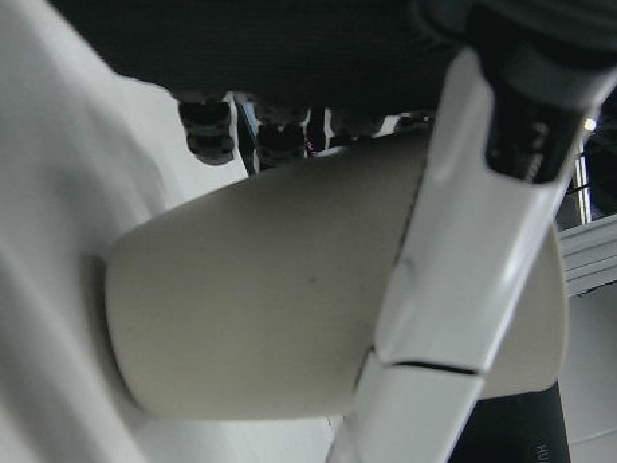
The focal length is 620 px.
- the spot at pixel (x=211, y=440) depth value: 21.4 centimetres.
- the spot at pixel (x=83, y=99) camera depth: 20.4 centimetres.
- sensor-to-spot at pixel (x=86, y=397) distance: 13.8 centimetres.
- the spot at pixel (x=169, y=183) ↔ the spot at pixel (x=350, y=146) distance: 15.3 centimetres.
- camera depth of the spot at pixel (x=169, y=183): 28.1 centimetres.
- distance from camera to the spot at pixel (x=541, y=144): 7.6 centimetres.
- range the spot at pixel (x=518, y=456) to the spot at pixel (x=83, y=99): 110.8 centimetres.
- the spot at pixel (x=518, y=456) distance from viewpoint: 111.1 centimetres.
